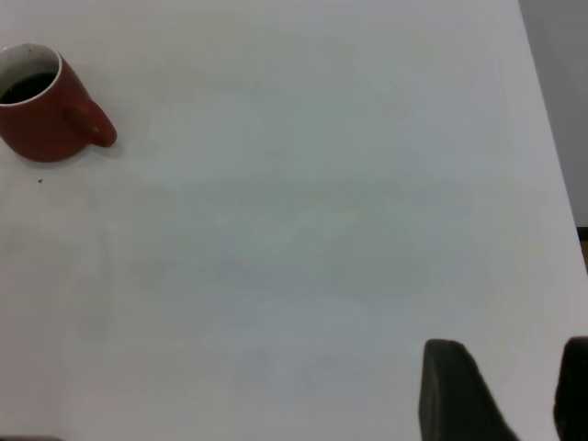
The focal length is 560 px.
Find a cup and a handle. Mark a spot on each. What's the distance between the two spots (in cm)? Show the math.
Cup: at (50, 117), depth ~ 52.9 cm
Handle: at (86, 118), depth ~ 53.6 cm
Offset across the image ~ 3.1 cm
Depth offset = 53.6 - 52.9 = 0.7 cm
Total distance = sqrt(offset across the image**2 + depth offset**2) = sqrt(3.1**2 + 0.7**2) = 3.2 cm
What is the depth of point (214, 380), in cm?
46.9
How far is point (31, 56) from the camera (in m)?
0.54
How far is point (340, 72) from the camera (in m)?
0.64
